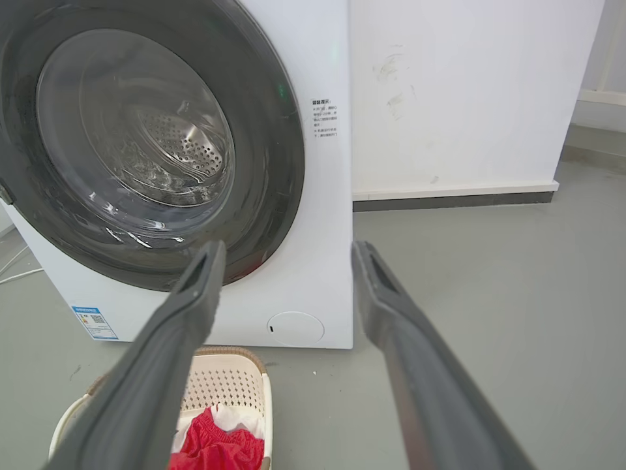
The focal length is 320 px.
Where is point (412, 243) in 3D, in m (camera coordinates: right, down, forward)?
(0.290, 0.022, 0.995)

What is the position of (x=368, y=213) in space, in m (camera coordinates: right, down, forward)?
(0.185, -0.076, 1.144)

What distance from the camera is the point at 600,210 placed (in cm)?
104.4

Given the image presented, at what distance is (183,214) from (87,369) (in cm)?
47.5

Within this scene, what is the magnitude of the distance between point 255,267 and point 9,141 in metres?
0.405

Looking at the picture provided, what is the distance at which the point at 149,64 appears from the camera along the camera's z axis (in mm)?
398

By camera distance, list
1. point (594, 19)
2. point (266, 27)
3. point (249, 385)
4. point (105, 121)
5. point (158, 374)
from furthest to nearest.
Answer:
point (594, 19) → point (249, 385) → point (105, 121) → point (266, 27) → point (158, 374)

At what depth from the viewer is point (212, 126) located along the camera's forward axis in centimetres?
46.4

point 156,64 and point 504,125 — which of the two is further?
point 504,125

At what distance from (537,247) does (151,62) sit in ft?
3.317

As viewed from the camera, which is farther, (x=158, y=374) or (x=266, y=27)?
(x=266, y=27)

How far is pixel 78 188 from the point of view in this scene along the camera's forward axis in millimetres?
499

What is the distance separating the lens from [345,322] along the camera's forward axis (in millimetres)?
624

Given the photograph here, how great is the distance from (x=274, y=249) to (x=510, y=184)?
91.6 centimetres

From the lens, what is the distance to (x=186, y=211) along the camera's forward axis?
54.6cm

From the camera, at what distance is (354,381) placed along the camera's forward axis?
648mm

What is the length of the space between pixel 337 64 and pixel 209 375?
53.4 centimetres

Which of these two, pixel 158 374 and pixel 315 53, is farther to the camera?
pixel 315 53

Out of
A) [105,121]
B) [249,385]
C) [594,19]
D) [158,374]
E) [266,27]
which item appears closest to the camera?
[158,374]

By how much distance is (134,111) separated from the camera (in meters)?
0.456

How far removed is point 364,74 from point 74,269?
0.849 metres

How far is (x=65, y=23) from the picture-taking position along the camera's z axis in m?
0.344

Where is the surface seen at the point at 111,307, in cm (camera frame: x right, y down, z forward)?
(-42.6, 15.2, 64.2)
